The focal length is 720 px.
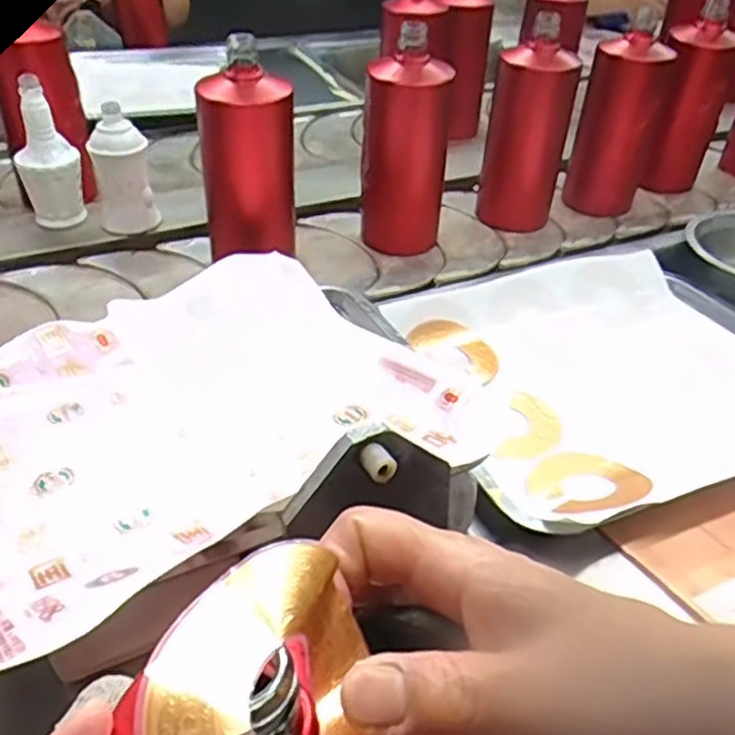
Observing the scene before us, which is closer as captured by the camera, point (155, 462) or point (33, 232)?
point (155, 462)

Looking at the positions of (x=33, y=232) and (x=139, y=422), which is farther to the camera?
(x=33, y=232)

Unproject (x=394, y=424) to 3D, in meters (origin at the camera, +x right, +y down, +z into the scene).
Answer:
(0.018, 0.039, 0.493)

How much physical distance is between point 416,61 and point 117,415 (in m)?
0.439

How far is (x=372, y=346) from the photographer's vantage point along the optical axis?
56.2 centimetres

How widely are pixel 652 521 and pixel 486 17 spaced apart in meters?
0.668

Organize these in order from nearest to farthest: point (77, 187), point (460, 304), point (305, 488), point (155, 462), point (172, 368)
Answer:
point (305, 488), point (155, 462), point (172, 368), point (460, 304), point (77, 187)

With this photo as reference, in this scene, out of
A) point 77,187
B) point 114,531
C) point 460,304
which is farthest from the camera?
point 77,187

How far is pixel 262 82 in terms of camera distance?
625 millimetres

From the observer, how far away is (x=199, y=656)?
0.558 feet

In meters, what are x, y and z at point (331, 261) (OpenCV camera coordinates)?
(-0.037, -0.110, 0.744)

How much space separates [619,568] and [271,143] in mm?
439

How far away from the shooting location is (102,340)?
553 mm

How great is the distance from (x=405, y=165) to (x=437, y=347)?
0.194 metres

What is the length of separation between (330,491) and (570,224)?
0.575 meters

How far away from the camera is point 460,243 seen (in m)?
0.793

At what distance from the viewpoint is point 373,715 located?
18.3 centimetres

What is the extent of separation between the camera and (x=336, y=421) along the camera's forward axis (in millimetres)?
501

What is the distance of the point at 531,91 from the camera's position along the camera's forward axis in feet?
2.372

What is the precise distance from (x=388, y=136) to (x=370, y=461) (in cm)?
43.1

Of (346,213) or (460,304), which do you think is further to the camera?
(346,213)

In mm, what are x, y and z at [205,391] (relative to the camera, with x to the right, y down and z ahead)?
(-120, 18, 536)

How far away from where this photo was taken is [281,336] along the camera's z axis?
0.587m
